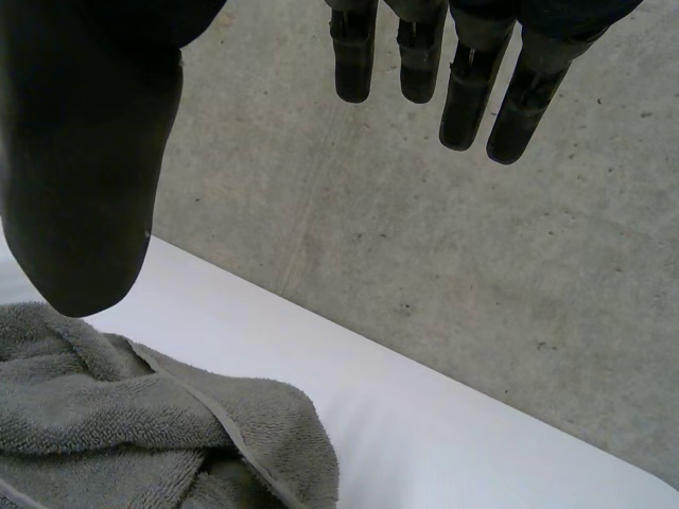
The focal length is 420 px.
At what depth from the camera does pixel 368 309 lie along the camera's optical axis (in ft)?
2.248

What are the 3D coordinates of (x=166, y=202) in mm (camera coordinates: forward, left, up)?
(788, 321, 93)

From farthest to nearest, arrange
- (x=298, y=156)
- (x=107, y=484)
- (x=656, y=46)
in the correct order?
(x=298, y=156) → (x=656, y=46) → (x=107, y=484)

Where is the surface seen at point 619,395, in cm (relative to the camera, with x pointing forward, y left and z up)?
(58.3, -39.9, -20.3)

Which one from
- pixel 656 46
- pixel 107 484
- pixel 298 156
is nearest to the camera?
pixel 107 484

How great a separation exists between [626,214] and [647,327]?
0.513 feet

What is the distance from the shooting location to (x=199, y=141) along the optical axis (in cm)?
74.9

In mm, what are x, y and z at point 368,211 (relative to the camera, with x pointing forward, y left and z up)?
(666, -52, 63)

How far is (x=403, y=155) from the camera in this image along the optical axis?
2.094 ft

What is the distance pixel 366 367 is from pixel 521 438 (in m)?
0.230

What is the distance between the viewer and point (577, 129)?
1.836 feet

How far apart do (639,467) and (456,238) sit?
411 mm

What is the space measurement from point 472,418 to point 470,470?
93 millimetres

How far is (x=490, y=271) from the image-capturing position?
0.618 meters

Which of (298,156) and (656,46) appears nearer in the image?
(656,46)

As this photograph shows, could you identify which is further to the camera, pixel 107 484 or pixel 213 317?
pixel 213 317

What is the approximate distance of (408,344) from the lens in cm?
67.0

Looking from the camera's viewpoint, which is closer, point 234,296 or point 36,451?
point 36,451

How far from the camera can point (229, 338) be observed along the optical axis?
56.2 cm

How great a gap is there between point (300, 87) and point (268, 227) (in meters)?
0.237

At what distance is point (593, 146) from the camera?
0.556 meters

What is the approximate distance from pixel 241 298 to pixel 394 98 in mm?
392

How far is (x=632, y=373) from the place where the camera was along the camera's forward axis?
0.574 m
